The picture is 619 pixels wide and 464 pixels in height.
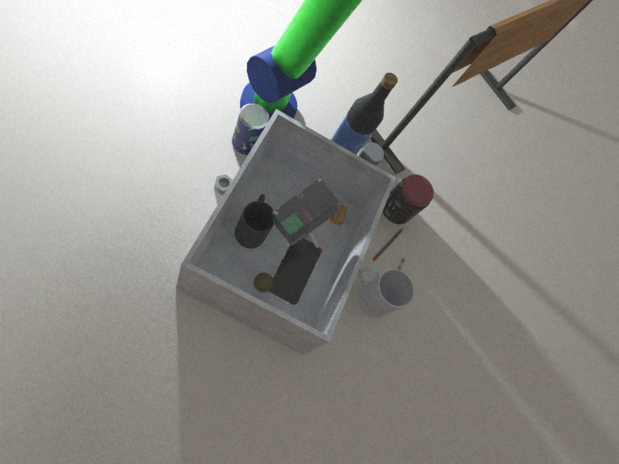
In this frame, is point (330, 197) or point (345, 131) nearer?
point (330, 197)

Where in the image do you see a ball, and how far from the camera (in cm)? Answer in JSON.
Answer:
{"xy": [263, 282], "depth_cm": 101.2}

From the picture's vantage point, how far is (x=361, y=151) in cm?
124.7

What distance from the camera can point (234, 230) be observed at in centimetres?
108.1

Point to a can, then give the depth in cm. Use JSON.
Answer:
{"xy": [249, 127], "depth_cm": 105.8}

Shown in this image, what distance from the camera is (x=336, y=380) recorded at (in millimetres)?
1030

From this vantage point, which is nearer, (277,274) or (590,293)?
(277,274)

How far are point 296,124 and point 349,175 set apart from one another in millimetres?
174

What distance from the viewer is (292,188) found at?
116.6cm

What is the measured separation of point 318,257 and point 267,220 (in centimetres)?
14.9

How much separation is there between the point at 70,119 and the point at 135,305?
44.5cm

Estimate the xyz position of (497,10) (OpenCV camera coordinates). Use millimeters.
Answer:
(655, -770, 1677)

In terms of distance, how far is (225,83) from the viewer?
4.011 feet

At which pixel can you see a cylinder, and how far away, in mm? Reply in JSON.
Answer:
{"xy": [372, 153], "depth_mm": 1241}

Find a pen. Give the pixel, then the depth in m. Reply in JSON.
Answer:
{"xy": [388, 244], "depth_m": 1.183}

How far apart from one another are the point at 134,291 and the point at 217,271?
0.566 feet

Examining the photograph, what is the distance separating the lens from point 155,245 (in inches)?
40.09

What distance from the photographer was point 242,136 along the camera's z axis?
109.5 cm

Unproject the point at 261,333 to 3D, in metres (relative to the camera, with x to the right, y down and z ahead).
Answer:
(-0.102, 0.215, 1.018)

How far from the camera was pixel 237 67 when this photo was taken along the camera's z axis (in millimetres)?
1252
